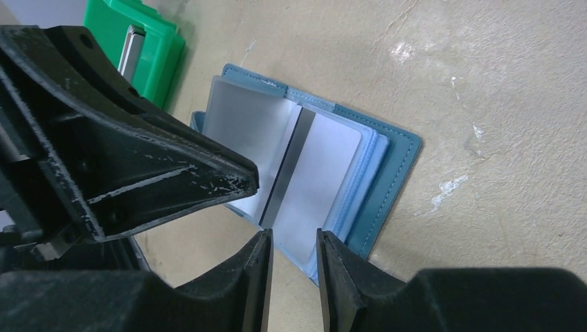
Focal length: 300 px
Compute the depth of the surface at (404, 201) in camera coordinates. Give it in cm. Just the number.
15.0
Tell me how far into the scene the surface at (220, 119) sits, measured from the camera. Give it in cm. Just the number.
21.8
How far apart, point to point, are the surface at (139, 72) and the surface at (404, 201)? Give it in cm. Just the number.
32.8
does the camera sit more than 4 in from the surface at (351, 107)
yes
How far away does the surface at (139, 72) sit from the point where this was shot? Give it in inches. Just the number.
13.4
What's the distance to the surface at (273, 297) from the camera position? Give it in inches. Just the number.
8.3
